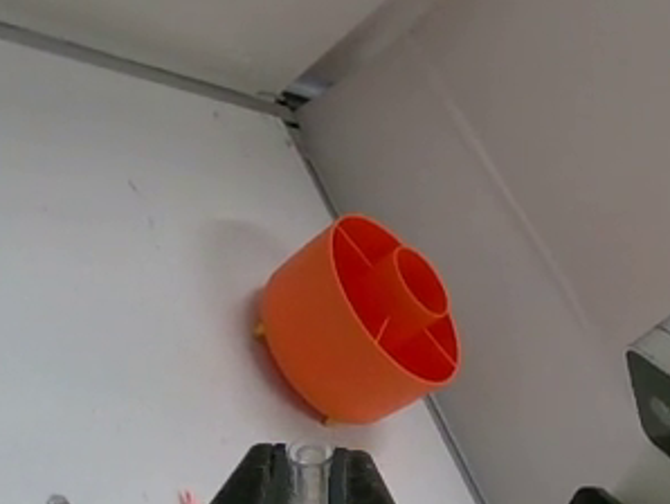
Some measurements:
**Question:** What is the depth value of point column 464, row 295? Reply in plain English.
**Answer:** From where the picture was taken, point column 464, row 295 is about 894 millimeters away.

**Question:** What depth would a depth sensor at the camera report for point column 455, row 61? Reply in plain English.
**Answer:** From the lens, point column 455, row 61 is about 923 millimeters away.

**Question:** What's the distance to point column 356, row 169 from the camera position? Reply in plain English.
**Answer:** The distance between the lens and point column 356, row 169 is 974 millimeters.

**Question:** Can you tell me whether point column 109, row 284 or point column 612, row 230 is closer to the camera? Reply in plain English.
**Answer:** Between point column 612, row 230 and point column 109, row 284, the nearer to the camera turns out to be point column 109, row 284.

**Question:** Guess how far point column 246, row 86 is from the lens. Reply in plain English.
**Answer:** Point column 246, row 86 sits 910 millimeters from the camera.

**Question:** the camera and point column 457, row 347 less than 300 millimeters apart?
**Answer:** No.

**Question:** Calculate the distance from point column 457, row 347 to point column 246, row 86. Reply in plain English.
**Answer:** The straight-line distance between point column 457, row 347 and point column 246, row 86 is 372 millimeters.

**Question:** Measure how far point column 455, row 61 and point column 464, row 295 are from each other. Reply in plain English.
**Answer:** From point column 455, row 61 to point column 464, row 295 it is 238 millimeters.

